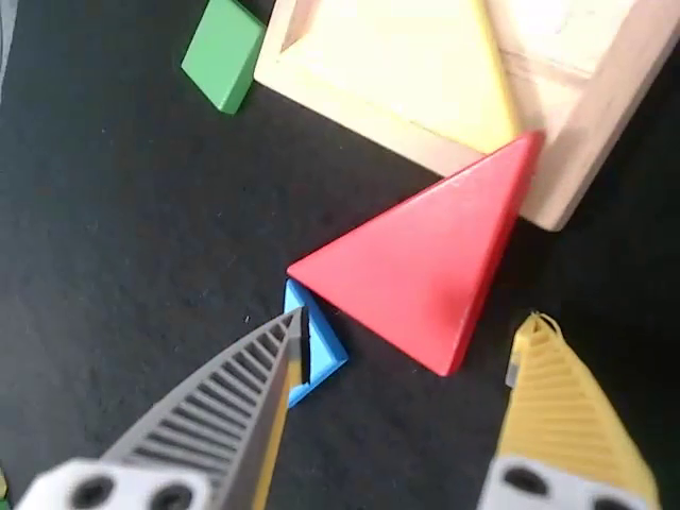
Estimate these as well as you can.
* **the point at x=507, y=309 camera distance (centimetres):** 13
* **depth at the point at x=89, y=479 (centimetres):** 7
* **Distance (the point at x=89, y=479, the point at x=249, y=236) (centimetres):** 12
* **the point at x=249, y=236 depth from viewpoint (centimetres):** 19
* **estimated depth of the point at x=457, y=418 (centimetres):** 14
* **the point at x=378, y=255 range from camera (centimetres):** 13
